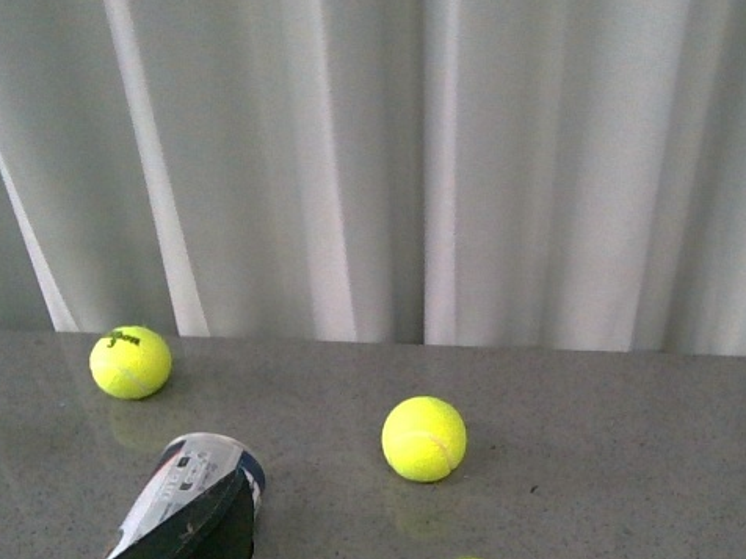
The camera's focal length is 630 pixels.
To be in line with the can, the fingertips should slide eighteen centimetres left.
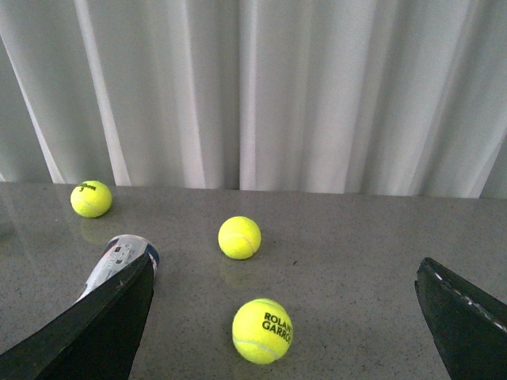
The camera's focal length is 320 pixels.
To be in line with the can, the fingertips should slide eighteen centimetres left.
